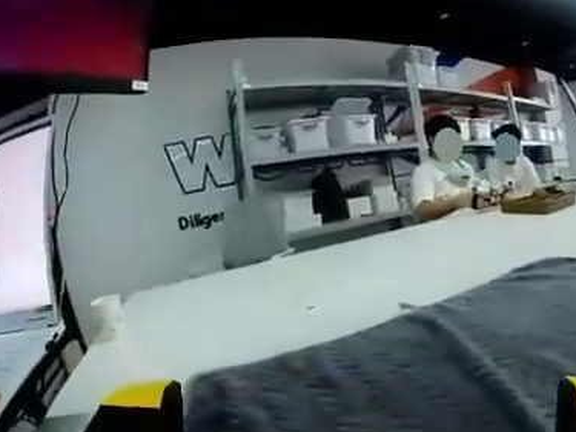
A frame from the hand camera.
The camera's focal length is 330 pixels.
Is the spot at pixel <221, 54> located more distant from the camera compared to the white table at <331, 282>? Yes.
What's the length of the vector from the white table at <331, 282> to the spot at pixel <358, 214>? Roughly 210.6 centimetres.
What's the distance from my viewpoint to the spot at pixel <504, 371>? Roughly 23.7 centimetres.
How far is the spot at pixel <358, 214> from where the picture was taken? Roughly 275.7 centimetres.
